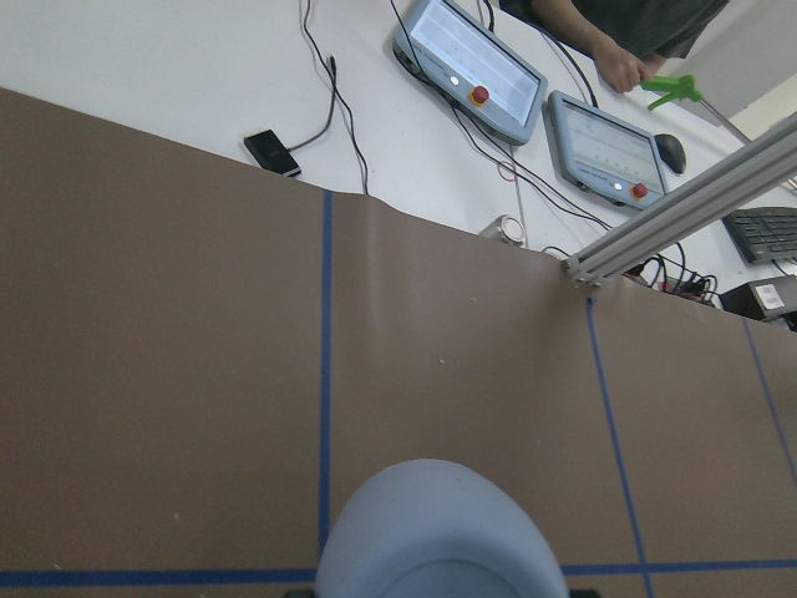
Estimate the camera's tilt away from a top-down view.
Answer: roughly 38 deg
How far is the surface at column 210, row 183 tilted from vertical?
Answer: roughly 90 deg
